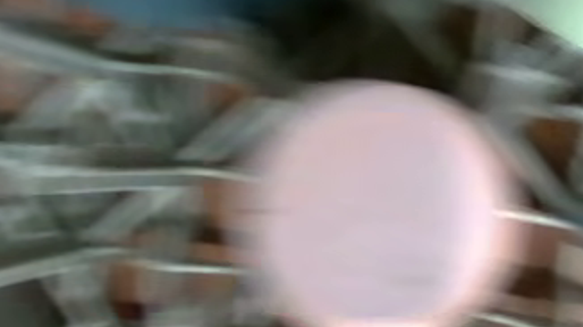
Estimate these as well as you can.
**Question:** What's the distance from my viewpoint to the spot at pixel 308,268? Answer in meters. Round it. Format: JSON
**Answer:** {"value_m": 0.12}

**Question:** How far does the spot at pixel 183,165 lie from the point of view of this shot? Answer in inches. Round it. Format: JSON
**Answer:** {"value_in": 9}

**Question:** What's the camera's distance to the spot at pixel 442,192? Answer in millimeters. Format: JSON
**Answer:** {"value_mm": 116}

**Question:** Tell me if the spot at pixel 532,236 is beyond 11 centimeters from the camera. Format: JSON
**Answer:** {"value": true}

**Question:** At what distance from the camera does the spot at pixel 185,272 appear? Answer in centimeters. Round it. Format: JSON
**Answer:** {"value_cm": 24}

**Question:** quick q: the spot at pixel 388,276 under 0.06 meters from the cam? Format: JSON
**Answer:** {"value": false}

